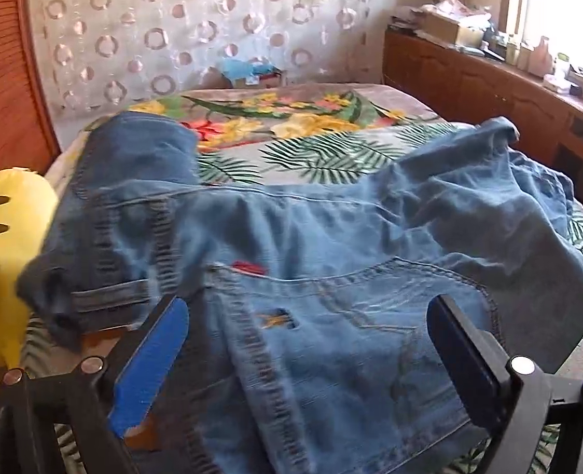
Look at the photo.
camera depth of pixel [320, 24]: 1696 millimeters
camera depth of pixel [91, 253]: 160 millimeters
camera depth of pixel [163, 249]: 175 millimeters
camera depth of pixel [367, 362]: 147 millimeters
